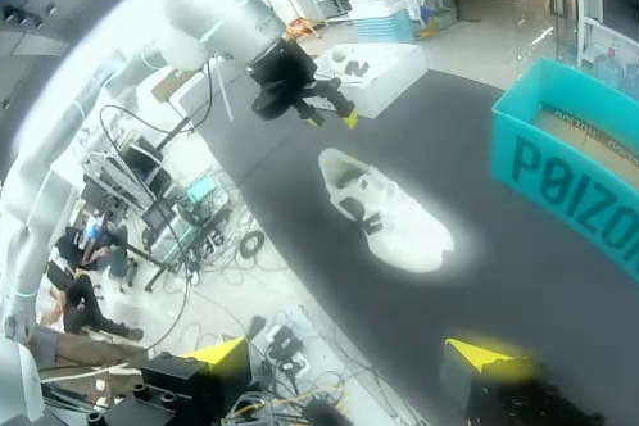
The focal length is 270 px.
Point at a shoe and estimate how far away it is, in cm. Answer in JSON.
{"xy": [407, 239], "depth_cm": 40.3}
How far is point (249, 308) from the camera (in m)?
1.482
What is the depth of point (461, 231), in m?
0.437
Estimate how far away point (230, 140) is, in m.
0.939
